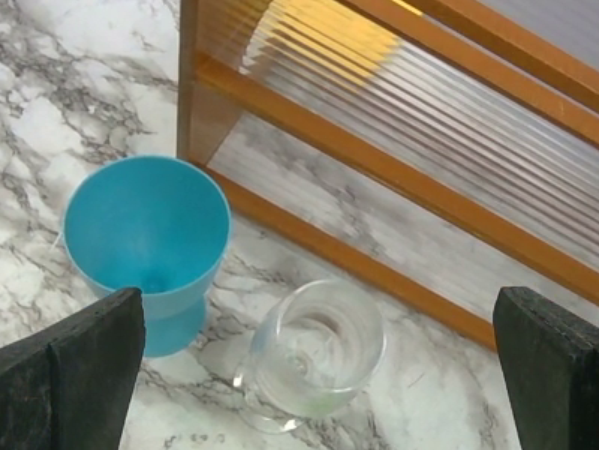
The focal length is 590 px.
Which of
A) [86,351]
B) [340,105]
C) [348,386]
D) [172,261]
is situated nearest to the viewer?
[86,351]

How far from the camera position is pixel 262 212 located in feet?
1.611

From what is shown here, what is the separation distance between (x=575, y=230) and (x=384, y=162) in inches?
11.67

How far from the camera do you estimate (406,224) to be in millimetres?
542

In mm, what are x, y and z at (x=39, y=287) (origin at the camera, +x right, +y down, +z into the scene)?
(-194, 47, 456)

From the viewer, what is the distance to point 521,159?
1.940 ft

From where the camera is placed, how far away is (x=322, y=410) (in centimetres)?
32.0

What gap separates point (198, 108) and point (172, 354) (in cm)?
18.5

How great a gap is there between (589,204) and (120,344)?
54.9 centimetres

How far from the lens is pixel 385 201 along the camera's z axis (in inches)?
21.55

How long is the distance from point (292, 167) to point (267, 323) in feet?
0.831

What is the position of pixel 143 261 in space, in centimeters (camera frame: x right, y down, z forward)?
(-10.5, 2.5, 40.7)

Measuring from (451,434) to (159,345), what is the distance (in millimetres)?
242

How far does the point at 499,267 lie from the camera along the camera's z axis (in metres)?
0.542

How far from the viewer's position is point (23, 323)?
44.4 centimetres

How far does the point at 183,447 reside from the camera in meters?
0.430

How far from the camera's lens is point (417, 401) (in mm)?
476

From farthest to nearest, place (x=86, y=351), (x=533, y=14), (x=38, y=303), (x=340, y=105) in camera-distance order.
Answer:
(x=340, y=105), (x=38, y=303), (x=533, y=14), (x=86, y=351)

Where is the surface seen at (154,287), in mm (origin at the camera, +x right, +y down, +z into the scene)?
(-101, 44, 426)

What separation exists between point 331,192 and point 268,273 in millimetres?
99

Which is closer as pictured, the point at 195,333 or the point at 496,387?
the point at 195,333

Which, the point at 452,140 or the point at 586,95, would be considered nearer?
the point at 586,95

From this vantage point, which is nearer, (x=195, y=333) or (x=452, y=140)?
(x=195, y=333)
